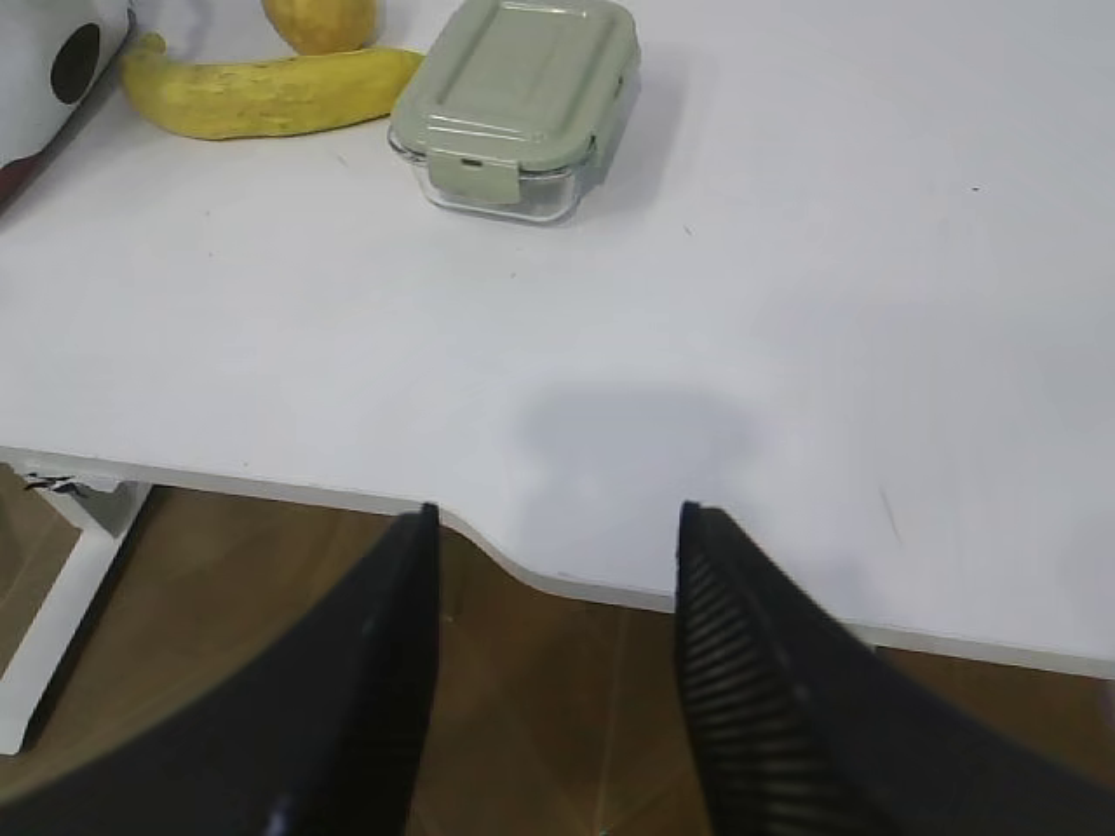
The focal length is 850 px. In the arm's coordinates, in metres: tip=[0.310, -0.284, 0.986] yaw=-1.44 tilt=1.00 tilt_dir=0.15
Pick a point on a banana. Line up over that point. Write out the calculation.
Banana: at (288, 96)
Going straight down, the gripper lands at: (563, 786)
Error right in the picture: about -0.147 m
Error up in the picture: about 0.358 m
Picture right, in the arm's axes = (cos(yaw), sin(yaw)) = (cos(-1.44), sin(-1.44)) = (0.130, -0.991)
Picture up, in the arm's axes = (-sin(yaw), cos(yaw)) = (0.991, 0.130)
Move = error right * picture right + error up * picture up = -0.147 * (0.130, -0.991) + 0.358 * (0.991, 0.130) = (0.336, 0.192) m
Goal = tip + move = (0.310, -0.284) + (0.336, 0.192) = (0.646, -0.092) m
Length of the move = sqrt(0.336^2 + 0.192^2) = 0.387 m
Lined up already (within 0.02 m)? 0.387 >= 0.02, so no
